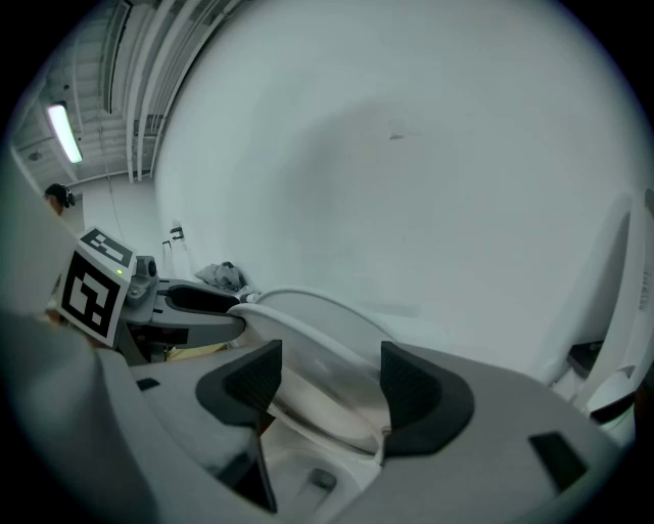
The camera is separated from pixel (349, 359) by 9.1 centimetres.
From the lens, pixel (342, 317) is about 13.6 centimetres away.
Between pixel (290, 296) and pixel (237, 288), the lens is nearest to pixel (290, 296).
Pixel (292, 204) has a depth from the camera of 40.5 centimetres.
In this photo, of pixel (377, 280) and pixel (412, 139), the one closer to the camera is pixel (412, 139).
